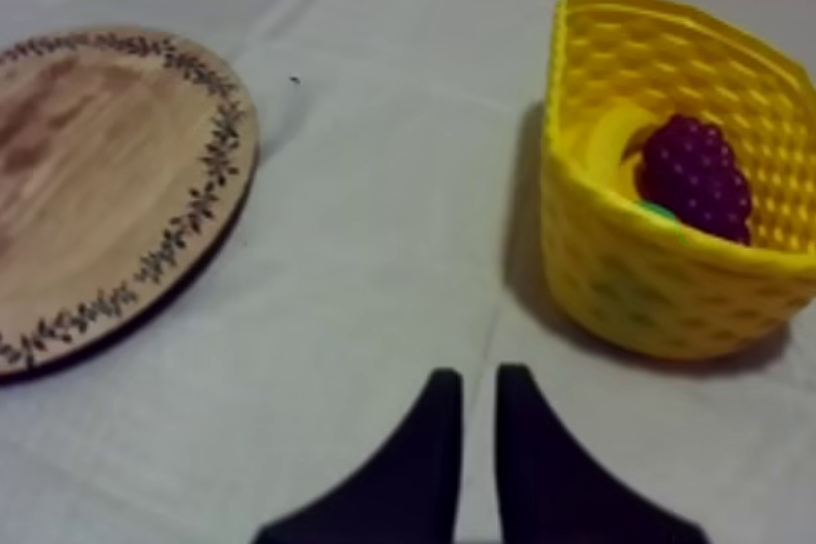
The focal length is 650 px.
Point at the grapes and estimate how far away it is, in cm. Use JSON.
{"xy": [696, 172], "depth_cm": 38.7}
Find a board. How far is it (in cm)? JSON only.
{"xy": [59, 176], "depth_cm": 32.6}
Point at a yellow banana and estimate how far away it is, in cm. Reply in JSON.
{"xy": [611, 142], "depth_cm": 42.3}
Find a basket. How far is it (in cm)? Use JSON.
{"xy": [663, 284], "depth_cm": 28.1}
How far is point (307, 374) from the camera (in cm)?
29.0
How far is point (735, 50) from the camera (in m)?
0.411
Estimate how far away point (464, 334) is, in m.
0.326
